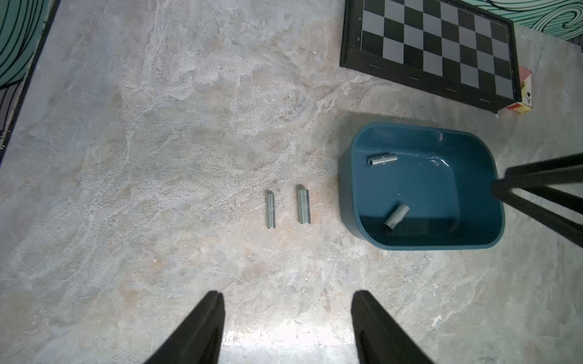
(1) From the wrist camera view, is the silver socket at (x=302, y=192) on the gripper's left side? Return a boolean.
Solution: false
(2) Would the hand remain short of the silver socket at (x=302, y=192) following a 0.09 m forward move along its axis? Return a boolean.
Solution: true
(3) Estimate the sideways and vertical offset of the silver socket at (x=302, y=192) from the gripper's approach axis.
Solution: right 0.021 m, then down 0.058 m
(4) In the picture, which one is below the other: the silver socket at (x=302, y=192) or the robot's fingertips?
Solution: the robot's fingertips
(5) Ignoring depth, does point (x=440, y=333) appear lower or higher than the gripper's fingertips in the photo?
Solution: lower
